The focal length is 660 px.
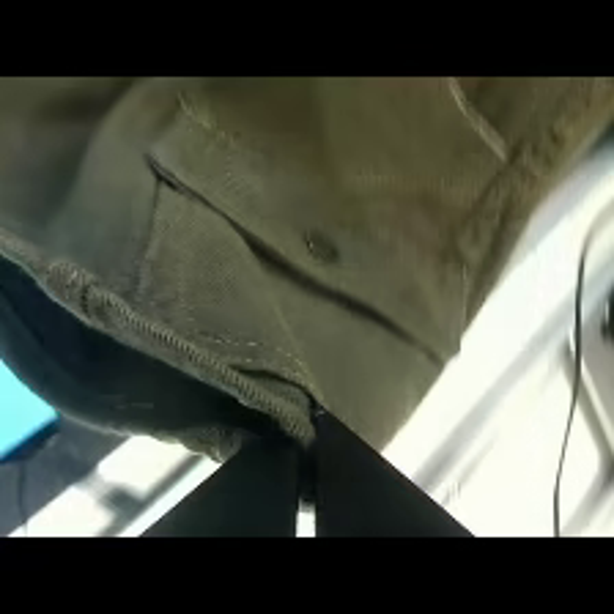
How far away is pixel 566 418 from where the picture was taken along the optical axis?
48.6 cm

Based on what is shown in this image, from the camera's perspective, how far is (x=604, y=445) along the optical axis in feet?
1.664

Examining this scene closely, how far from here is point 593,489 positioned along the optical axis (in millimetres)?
496

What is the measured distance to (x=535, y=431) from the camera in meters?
0.467

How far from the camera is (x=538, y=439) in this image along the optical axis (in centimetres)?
46.8

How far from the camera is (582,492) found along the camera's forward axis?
489 millimetres

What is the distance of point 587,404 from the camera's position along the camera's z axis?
0.499m

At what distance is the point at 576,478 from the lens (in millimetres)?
487
